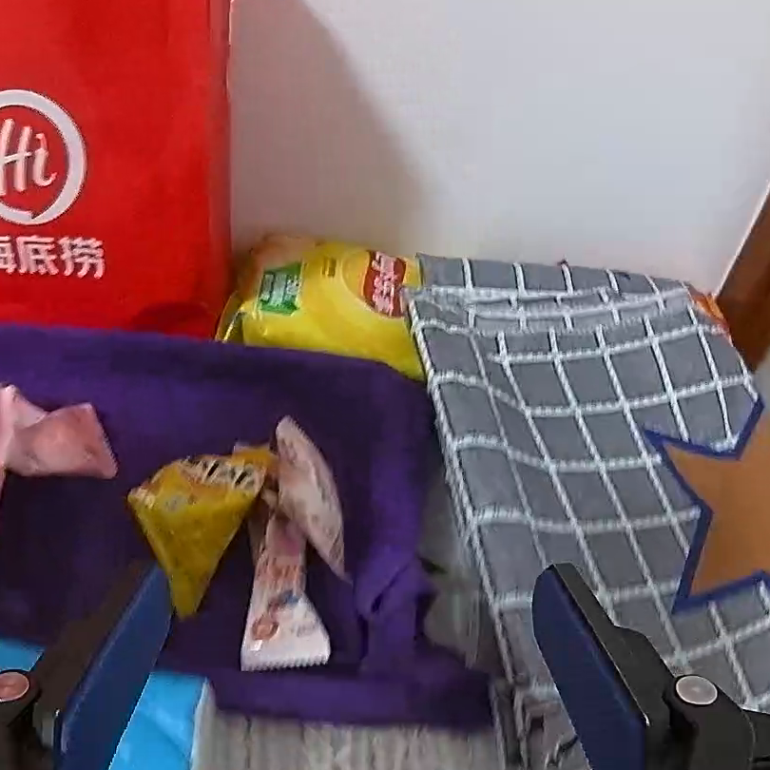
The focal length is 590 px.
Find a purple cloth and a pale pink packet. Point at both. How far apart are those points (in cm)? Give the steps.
Purple cloth: pixel (168, 397), depth ≈ 35.3 cm
Pale pink packet: pixel (305, 483), depth ≈ 27.9 cm
Gap in the image plane ≈ 10.2 cm
Depth gap = 35.3 − 27.9 = 7.4 cm
Total distance = √(gap in the image plane² + depth gap²) = √(10.2² + 7.4²) = 12.6 cm
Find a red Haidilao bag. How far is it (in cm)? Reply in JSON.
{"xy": [42, 97], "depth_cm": 23.7}
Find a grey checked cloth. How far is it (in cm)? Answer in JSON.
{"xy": [548, 367], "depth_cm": 37.8}
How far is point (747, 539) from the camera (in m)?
0.302
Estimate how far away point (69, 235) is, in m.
0.301
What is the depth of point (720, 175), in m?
0.396
